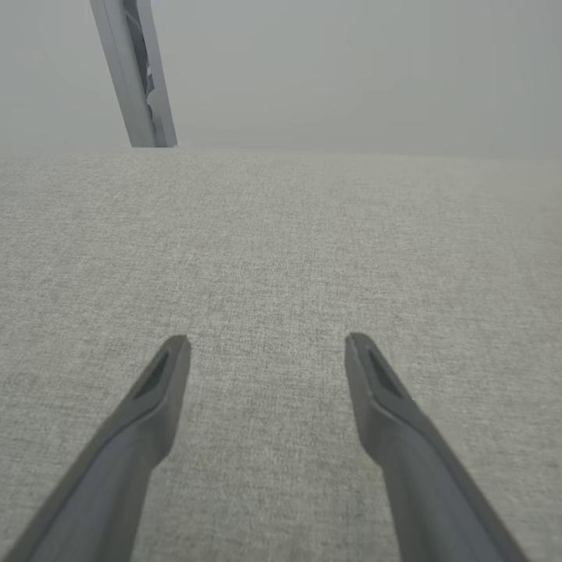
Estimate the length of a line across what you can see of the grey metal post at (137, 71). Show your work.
Real size: about 7.2 cm
Edges: (111, 77), (161, 67)
Apparent size = sqrt((161 - 111)^2 + (77 - 67)^2) = 51 px
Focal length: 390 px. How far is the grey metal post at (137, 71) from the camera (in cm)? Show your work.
Depth = focal length * real size / apparent size = 390 * 7.2 / 51 = 55.1 cm
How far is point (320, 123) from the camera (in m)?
0.540
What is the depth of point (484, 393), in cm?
12.8
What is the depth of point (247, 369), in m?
0.135
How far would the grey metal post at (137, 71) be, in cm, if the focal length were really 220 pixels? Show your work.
Depth = focal length * real size / apparent size = 220 * 7.2 / 51 = 31.1 cm
